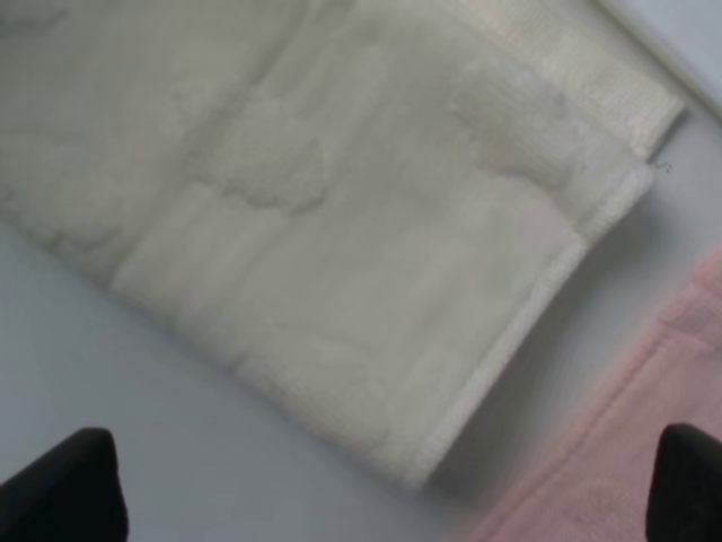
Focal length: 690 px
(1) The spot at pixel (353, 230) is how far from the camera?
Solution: 184 mm
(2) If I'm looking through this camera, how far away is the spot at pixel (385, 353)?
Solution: 190 mm
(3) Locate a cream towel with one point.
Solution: (339, 248)
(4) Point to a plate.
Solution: not in the image
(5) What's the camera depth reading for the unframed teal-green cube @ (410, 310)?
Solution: not found
